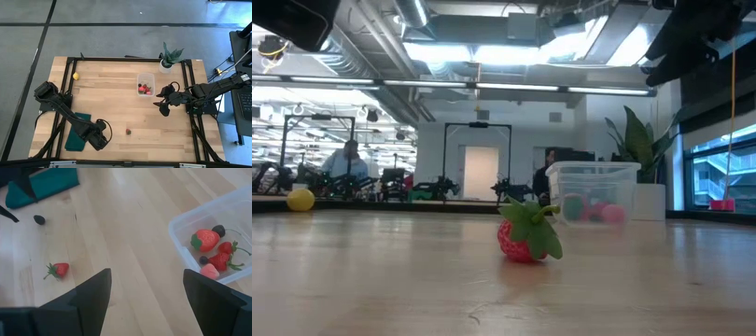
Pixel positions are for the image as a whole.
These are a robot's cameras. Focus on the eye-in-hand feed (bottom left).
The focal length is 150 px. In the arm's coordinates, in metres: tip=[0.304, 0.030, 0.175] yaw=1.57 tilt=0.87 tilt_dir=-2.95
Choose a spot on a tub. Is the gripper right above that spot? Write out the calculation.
Tub: pixel (248, 228)
Going straight down, the gripper lands at: (165, 309)
Offset right in the picture ≈ 0.180 m
Offset up in the picture ≈ 0.146 m
Picture right, in the arm's axes = (cos(yaw), sin(yaw)) = (cos(1.57), sin(1.57)) = (0.001, 1.000)
Picture up, in the arm's axes = (-sin(yaw), cos(yaw)) = (-1.000, 0.001)
Move = offset right × picture right + offset up × picture up = 0.180 × (0.001, 1.000) + 0.146 × (-1.000, 0.001) = (-0.146, 0.180) m
New position = tip + move = (0.304, 0.030) + (-0.146, 0.180) = (0.158, 0.210) m
Length of the move = √((-0.146)² + 0.180²) = 0.232 m
Lined up (within 0.02 m)? 0.232 ≥ 0.02, so no
